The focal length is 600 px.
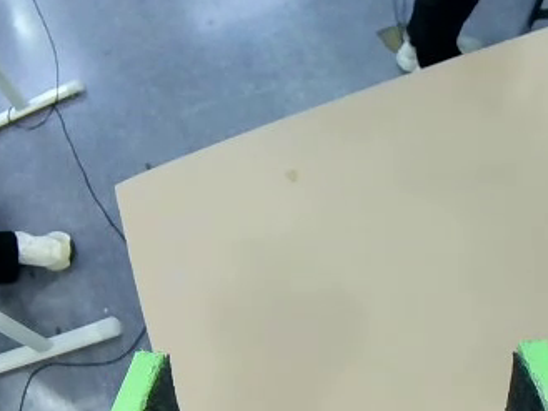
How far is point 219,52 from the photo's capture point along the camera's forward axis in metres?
2.215

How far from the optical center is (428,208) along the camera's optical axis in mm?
800

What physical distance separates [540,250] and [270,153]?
40.7 centimetres

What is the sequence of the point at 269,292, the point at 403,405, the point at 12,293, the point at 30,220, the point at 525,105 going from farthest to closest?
1. the point at 30,220
2. the point at 12,293
3. the point at 525,105
4. the point at 269,292
5. the point at 403,405

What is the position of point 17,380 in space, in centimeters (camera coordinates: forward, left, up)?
(174.7, 81.7, -54.5)

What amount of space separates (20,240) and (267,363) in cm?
131.8

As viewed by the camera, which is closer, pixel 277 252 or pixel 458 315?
pixel 458 315

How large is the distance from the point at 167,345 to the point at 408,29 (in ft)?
4.246

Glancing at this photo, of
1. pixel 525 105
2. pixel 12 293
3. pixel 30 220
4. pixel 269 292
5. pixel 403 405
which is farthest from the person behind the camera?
pixel 30 220

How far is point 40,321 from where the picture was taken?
182.2 centimetres

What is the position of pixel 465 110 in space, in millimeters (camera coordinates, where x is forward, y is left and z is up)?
(865, -284, 142)

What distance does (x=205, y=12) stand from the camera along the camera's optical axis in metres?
2.338

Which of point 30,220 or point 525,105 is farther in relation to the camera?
point 30,220

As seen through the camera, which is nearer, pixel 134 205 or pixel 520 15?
pixel 134 205

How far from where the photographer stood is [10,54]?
245.6cm

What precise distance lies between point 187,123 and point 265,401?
1485mm

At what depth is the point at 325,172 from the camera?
856mm

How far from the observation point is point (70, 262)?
1.903 meters

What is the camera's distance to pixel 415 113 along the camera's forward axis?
2.876 ft

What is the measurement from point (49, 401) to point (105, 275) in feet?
1.430

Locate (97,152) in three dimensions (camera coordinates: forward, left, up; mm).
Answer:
(2092, 630, 186)

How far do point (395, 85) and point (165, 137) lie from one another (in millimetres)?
1288

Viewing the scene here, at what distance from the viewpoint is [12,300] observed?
187.9 cm
